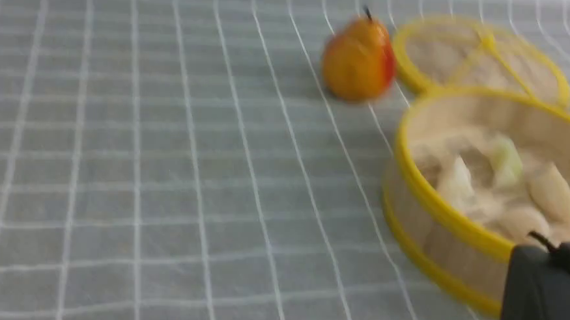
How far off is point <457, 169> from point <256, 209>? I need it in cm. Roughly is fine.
About 18 centimetres, straight-line.
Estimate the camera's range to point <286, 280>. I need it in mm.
It's about 436 millimetres away.
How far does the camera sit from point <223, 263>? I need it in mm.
I'd estimate 439 millimetres.
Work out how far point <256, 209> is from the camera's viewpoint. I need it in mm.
It's roughly 485 millimetres from the lens.
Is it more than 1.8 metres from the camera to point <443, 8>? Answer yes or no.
No
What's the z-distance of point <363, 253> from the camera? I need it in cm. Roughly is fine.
47 centimetres, roughly.
